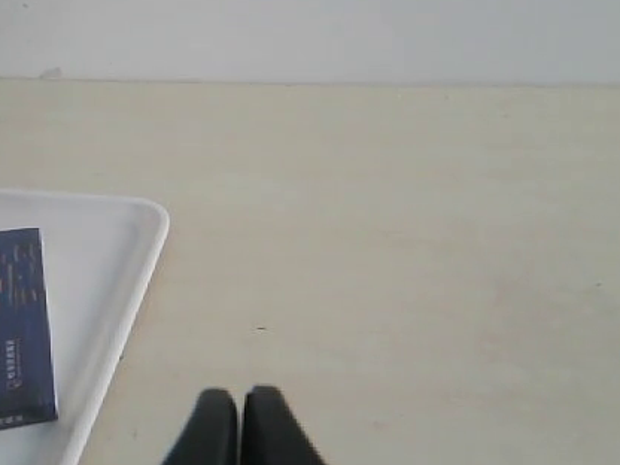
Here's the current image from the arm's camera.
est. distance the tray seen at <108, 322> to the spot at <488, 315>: 20.8 cm
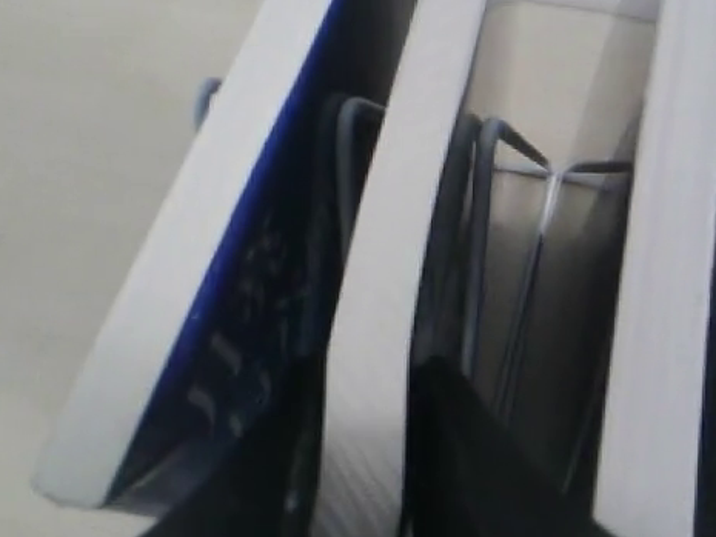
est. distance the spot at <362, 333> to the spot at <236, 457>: 2.4 cm
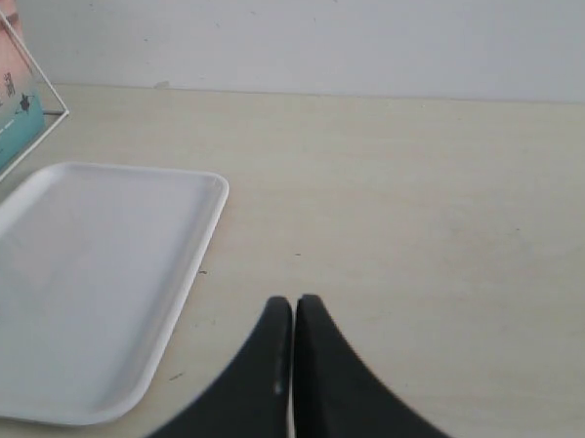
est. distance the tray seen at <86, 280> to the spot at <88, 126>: 27.1 cm
